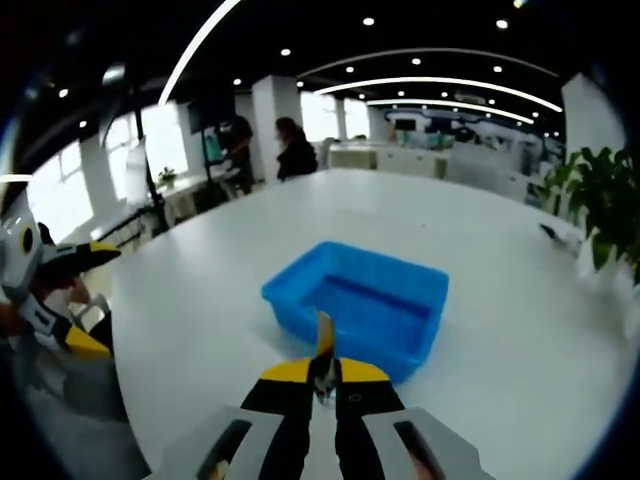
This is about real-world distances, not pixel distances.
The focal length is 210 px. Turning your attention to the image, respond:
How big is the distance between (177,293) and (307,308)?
0.777 ft

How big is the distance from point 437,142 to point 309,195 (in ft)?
15.436

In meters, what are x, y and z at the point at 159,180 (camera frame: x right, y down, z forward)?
(-2.303, -1.042, 2.200)

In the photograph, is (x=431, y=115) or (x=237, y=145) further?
(x=431, y=115)

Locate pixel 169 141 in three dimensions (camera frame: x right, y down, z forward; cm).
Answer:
(-289.3, -213.1, 279.5)

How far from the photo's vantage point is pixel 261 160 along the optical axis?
398.5 cm

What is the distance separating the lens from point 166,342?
21.0 centimetres

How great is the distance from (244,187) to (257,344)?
2510 millimetres

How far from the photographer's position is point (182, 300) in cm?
28.5

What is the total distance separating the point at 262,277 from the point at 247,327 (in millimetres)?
102

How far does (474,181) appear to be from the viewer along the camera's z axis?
1.161m

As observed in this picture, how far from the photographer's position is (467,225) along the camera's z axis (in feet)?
1.378

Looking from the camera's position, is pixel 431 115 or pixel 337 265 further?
pixel 431 115

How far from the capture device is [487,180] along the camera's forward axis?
1107mm

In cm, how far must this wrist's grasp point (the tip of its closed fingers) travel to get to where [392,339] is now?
11.0

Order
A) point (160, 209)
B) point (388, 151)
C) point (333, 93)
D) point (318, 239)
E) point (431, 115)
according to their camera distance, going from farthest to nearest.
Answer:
point (333, 93) > point (431, 115) > point (388, 151) > point (160, 209) > point (318, 239)

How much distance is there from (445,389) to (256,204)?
0.698 metres

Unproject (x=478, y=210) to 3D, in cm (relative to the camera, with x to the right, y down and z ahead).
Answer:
(46.3, -13.1, 49.9)

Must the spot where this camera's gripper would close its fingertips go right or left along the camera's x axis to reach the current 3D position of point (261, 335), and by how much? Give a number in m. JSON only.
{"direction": "left", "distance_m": 0.075}

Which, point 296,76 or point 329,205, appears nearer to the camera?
point 329,205

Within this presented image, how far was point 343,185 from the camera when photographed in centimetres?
77.7

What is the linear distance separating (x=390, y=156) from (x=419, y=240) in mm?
2453

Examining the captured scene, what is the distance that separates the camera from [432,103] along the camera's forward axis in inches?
148.94

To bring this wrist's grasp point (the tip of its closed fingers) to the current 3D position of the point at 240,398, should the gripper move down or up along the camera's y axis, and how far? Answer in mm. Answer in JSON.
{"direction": "down", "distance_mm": 75}

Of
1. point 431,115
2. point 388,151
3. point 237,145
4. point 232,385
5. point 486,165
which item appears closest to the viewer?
point 232,385

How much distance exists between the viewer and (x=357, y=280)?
27.7cm

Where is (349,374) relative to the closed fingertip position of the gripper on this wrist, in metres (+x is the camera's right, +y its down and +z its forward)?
(0.008, -0.006, -0.039)
